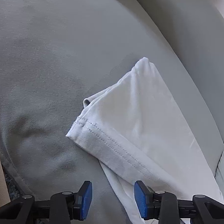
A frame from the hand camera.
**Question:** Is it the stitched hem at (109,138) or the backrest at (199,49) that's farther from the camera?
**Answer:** The backrest.

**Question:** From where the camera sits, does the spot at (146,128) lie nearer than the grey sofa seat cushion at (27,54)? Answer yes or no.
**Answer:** No.

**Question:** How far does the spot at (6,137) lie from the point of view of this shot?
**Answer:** 5.5 inches.

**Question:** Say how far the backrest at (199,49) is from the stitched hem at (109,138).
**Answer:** 23.3 inches.

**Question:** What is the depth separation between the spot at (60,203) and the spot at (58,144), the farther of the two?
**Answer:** 3.1 inches.

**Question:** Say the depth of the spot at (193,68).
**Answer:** 24.5 inches.

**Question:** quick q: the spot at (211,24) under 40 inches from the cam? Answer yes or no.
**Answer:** Yes.

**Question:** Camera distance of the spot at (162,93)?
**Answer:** 13.1 inches.

